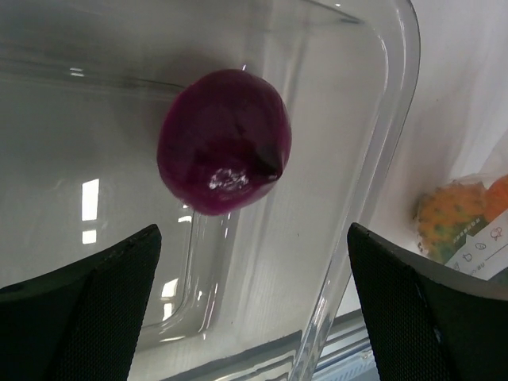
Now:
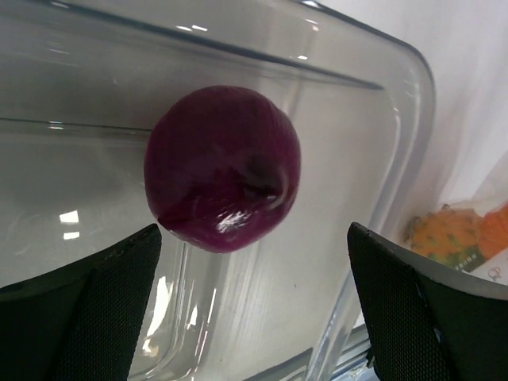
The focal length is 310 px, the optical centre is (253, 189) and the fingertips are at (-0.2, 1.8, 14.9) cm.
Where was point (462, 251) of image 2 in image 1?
[468, 219]
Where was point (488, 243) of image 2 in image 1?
[493, 209]
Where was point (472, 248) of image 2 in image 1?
[478, 216]
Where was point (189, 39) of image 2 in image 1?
out of view
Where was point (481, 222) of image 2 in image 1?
[487, 192]
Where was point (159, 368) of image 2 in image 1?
[172, 322]
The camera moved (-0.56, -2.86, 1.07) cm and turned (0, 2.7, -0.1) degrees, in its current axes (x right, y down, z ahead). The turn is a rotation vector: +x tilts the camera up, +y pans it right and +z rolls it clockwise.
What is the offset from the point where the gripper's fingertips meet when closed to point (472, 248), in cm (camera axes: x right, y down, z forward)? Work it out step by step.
Match in image 1: (478, 216)
Lens distortion: small
Without the rotation = (478, 216) rotated by (0, -2.7, 0.1) degrees = (456, 216)
Shift in y = 216 − 248 = -32 px
Pixels from centre = 216 − 189 = 27 px
Depth = (focal length × move down − pixels from centre × move ahead) ÷ shift = (310 × (-2.86) − 27 × 1.07) ÷ (-32) = (-886.6 − 28.89) ÷ (-32) = -915.49 ÷ (-32) = 28.6 cm
Right of the camera ≈ 20.7 cm
Down from the camera ≈ 5.7 cm
Offset = (right, down, depth) − fingertips = (20.7, 5.7, 28.6) − (-0.2, 1.8, 14.9) = (20.9, 3.9, 13.7) cm
Between the fingers? no
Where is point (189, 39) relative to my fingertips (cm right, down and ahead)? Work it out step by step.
Match in image 1: out of view, so can't triangulate
Depth by eye ≈ 14.4 cm
Right of the camera = (x − centre x) × depth ÷ focal length = (189 − 253) × 14.4 ÷ 310 = -3.0 cm
Down from the camera = (y − centre y) × depth ÷ focal length = (39 − 189) × 14.4 ÷ 310 = -7.0 cm
Offset = (right, down, depth) − fingertips = (-3.0, -7.0, 14.4) − (-0.2, 1.8, 14.9) = (-2.8, -8.8, -0.5) cm
Between the fingers? no
